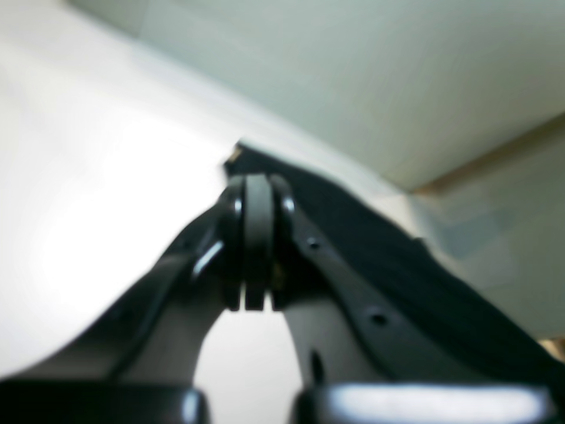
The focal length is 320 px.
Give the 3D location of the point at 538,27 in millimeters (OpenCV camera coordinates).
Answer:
(345, -250, 465)

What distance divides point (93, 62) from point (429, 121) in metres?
0.564

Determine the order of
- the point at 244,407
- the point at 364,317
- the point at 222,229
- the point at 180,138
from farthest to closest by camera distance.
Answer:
1. the point at 180,138
2. the point at 244,407
3. the point at 222,229
4. the point at 364,317

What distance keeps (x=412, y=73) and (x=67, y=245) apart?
535mm

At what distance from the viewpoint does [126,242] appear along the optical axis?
34.8 cm

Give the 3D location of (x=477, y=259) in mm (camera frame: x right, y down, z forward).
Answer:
(406, 100, 710)

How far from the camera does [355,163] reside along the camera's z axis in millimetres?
692

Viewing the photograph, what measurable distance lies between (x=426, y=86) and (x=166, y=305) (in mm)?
584

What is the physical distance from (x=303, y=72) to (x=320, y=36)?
0.062m

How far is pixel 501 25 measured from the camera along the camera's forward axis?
460 mm

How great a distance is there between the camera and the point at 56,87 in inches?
15.54

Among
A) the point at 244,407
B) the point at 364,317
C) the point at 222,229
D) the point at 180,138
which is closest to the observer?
the point at 364,317

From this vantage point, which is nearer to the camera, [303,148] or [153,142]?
[153,142]

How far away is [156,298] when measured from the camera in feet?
0.208

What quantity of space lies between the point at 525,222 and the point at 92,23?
33.48 inches

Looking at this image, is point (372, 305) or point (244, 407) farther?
point (244, 407)

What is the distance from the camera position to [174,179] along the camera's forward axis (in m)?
0.429

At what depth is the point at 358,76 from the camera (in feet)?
1.725

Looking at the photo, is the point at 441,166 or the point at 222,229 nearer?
the point at 222,229

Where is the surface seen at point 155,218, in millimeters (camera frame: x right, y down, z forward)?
(-158, 8, 383)

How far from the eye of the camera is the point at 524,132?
0.618 metres

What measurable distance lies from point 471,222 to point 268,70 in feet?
1.798

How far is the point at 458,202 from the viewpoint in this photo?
0.773 meters
